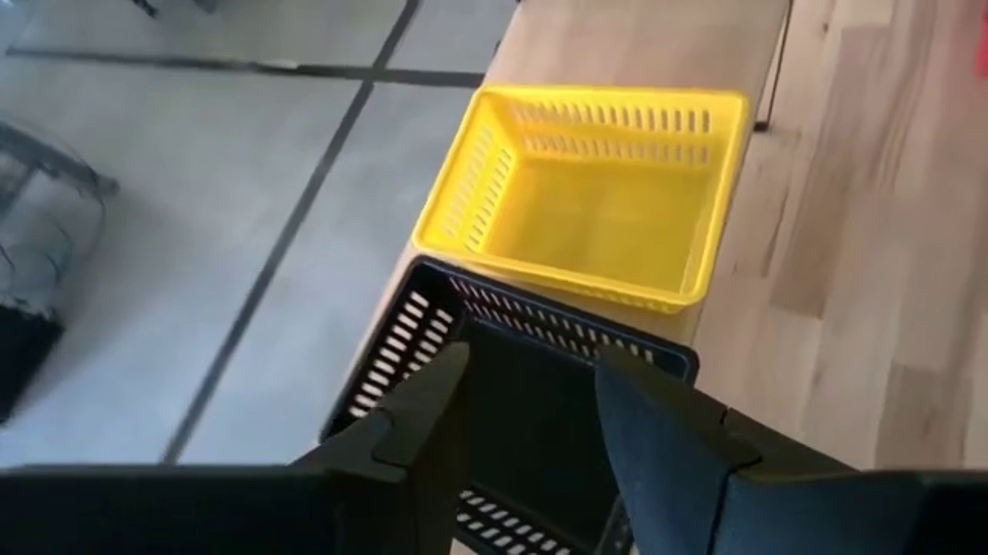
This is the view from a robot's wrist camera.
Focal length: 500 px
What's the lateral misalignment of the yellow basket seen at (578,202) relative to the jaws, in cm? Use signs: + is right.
+4.7

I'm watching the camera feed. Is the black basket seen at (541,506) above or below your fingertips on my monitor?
below

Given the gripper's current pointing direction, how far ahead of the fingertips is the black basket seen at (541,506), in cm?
10.2

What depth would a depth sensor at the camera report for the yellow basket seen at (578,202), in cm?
36.2

